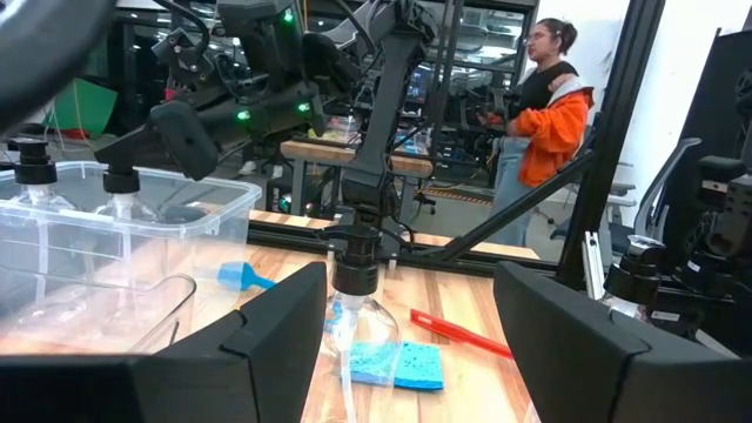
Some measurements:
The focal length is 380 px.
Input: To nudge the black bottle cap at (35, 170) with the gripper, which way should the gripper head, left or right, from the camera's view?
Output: left
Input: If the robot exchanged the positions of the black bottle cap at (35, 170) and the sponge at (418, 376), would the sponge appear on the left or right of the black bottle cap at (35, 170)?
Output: left
